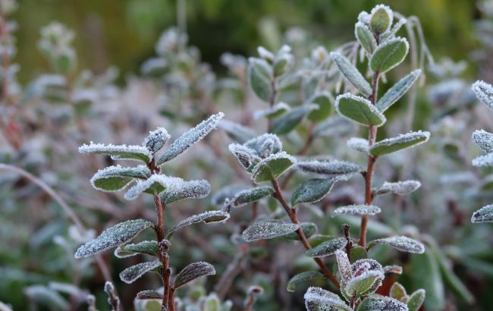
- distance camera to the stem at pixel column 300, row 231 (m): 0.236
